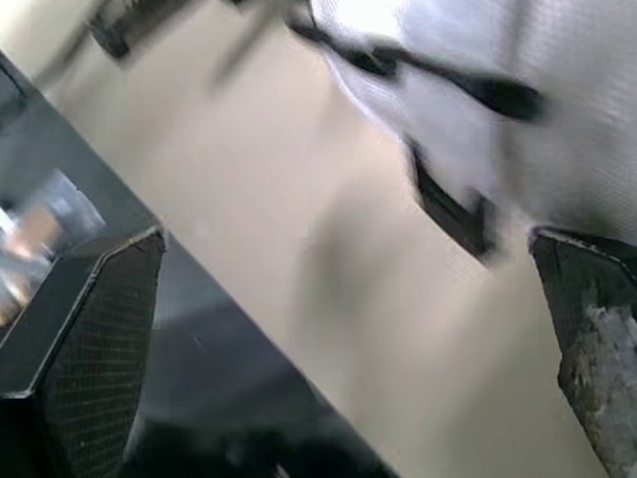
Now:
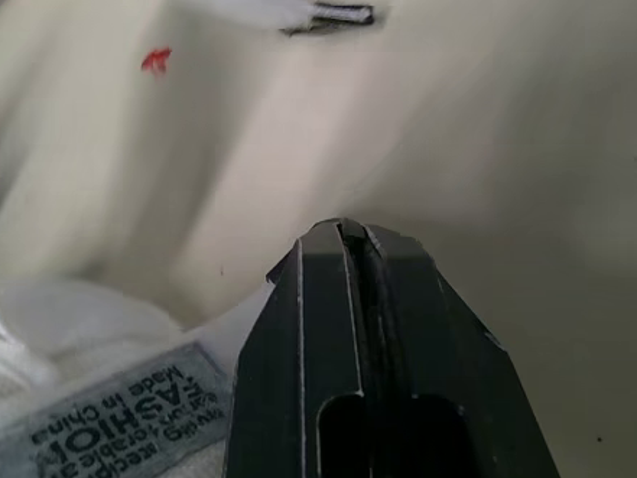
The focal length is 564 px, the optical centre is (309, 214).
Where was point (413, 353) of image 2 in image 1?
on the gripper
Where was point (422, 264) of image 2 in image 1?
on the gripper
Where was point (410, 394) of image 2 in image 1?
on the gripper
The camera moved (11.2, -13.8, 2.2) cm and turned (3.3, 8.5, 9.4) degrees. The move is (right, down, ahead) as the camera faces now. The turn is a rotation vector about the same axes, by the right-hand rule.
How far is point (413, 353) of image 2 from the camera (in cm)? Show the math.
Match in image 1: it moves with the camera, so can't triangulate
Depth by eye: about 6.3 cm
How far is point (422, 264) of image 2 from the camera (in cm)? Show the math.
Match in image 1: it moves with the camera, so can't triangulate
Depth by eye: about 7.7 cm
